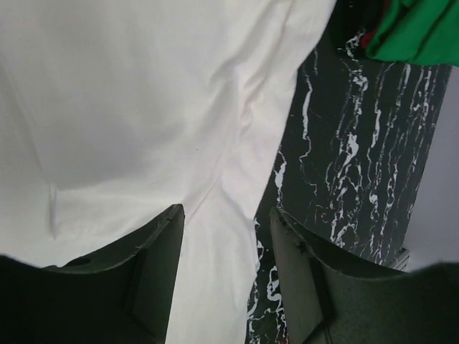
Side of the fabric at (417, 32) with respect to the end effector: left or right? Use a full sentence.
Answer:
Relative to the end effector, the fabric at (417, 32) falls on the right.
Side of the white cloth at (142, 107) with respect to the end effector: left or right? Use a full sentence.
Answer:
Relative to the end effector, the white cloth at (142, 107) falls on the left.
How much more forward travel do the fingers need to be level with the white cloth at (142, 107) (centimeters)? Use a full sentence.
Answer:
Only counting the approach direction, the white cloth at (142, 107) is forward of the fingertip plane by 5.6 centimeters.
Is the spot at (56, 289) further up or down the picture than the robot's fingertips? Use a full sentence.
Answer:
The spot at (56, 289) is further down in the picture.
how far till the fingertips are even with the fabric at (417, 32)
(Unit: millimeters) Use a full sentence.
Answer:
The forward distance from the fingertips along the tool axis to the fabric at (417, 32) is 199 millimeters.
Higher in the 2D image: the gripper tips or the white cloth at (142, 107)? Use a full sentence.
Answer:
In the 2D image, the white cloth at (142, 107) appears higher than the gripper tips.
